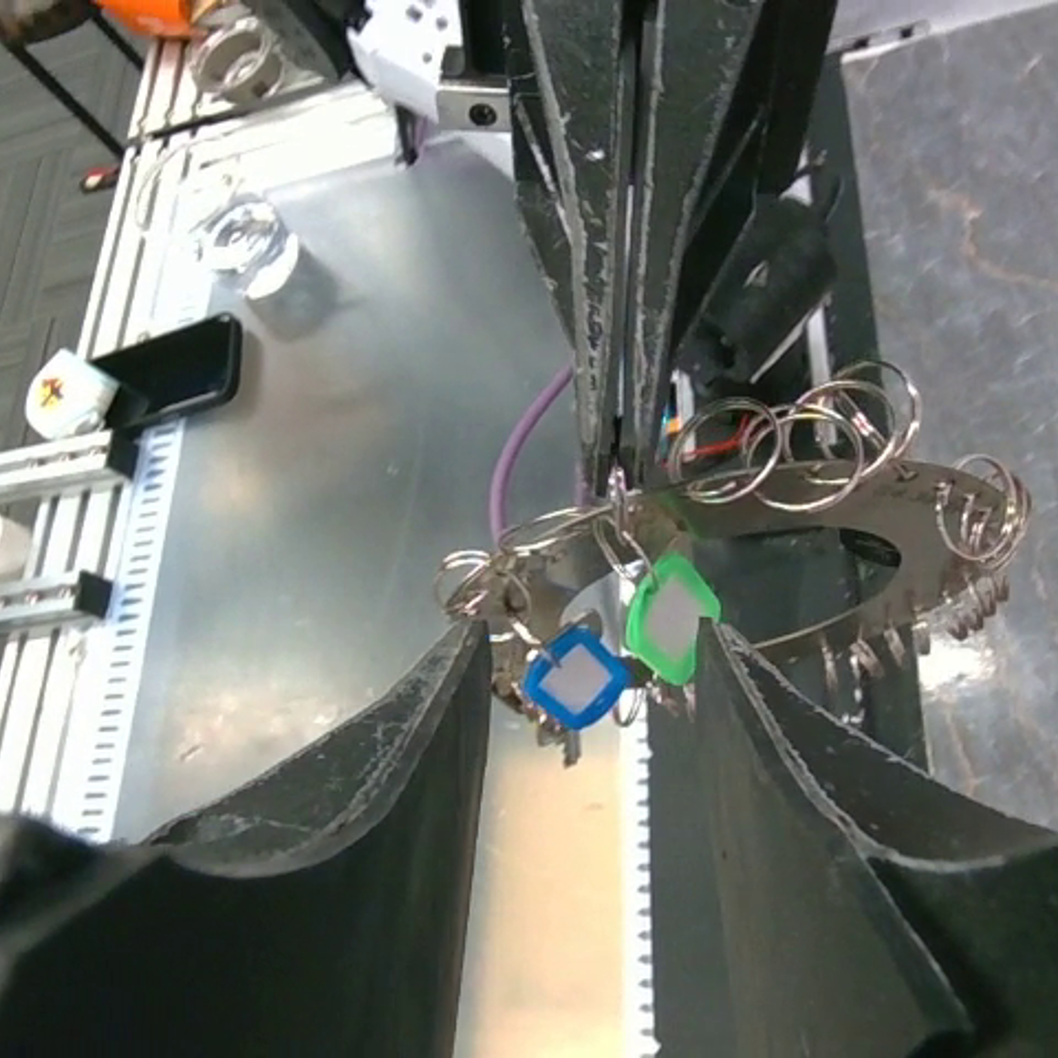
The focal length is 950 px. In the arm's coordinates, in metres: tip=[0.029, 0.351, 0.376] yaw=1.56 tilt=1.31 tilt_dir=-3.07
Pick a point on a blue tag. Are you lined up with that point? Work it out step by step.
Blue tag: pixel (578, 673)
Where the gripper would land, going straight down: (821, 850)
Gap right in the image ≈ -0.013 m
Gap up in the image ≈ 0.005 m
Image right, in the arm's axes = (cos(yaw), sin(yaw)) = (cos(1.56), sin(1.56)) = (0.011, 1.000)
Image up, in the arm's axes = (-sin(yaw), cos(yaw)) = (-1.000, 0.011)
Move = gap right · image right + gap up · image up = -0.013 · (0.011, 1.000) + 0.005 · (-1.000, 0.011) = (-0.005, -0.013) m
Target = tip + move = (0.029, 0.351) + (-0.005, -0.013) = (0.024, 0.338) m
Distance to move = √((-0.005)² + (-0.013)²) = 0.014 m
Lined up (within 0.02 m)? 0.014 < 0.02, so yes
